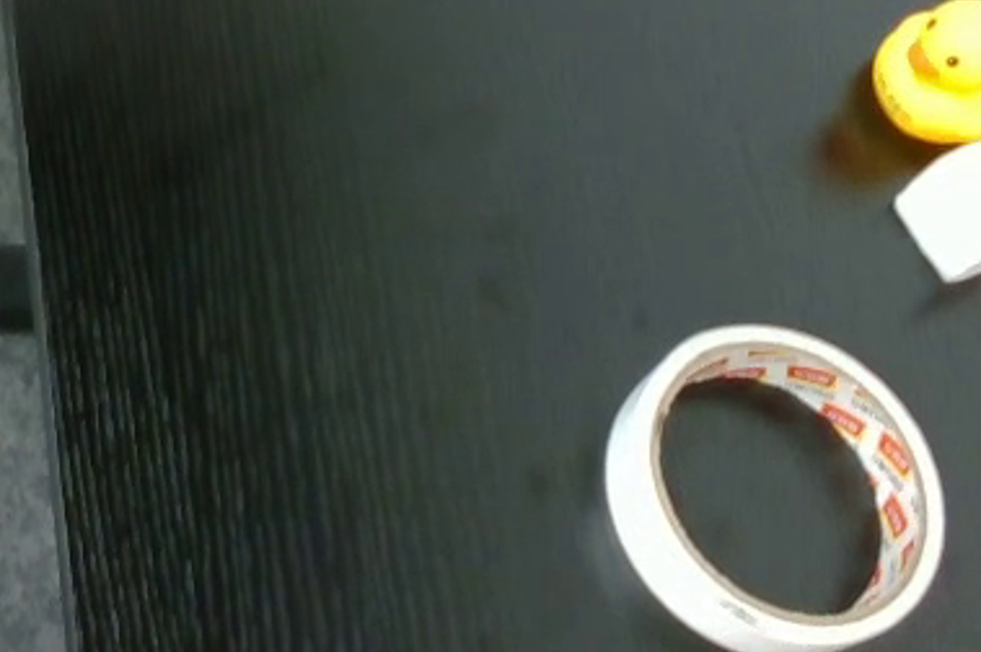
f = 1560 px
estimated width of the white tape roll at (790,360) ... 9.1 cm.
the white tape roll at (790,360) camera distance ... 45.6 cm.
